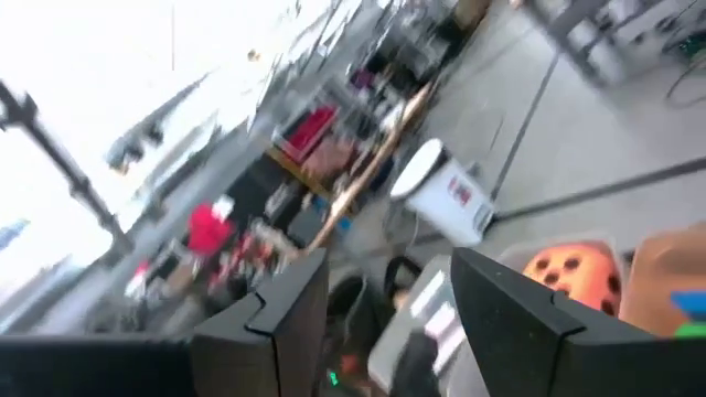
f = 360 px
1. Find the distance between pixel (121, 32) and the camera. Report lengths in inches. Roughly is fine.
approximately 122 in
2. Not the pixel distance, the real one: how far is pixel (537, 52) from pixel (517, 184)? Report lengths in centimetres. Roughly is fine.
approximately 216 cm
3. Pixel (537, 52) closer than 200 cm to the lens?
no
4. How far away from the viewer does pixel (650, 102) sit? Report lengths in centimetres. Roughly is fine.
approximately 189 cm
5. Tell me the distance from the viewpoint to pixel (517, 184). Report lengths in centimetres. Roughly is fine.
approximately 241 cm
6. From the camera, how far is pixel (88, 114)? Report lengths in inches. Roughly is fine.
approximately 129 in
